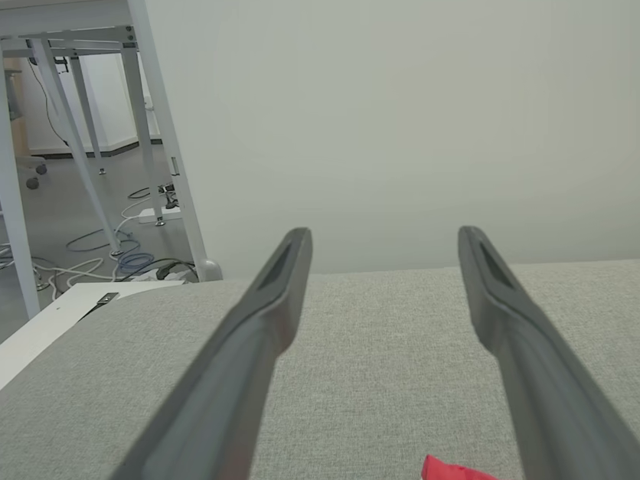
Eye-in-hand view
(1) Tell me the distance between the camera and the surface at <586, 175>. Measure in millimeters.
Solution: ~575 millimeters
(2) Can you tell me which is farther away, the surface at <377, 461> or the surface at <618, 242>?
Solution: The surface at <618, 242>
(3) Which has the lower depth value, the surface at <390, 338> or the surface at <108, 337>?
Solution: The surface at <390, 338>
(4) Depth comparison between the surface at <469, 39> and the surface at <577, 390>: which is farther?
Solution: The surface at <469, 39>
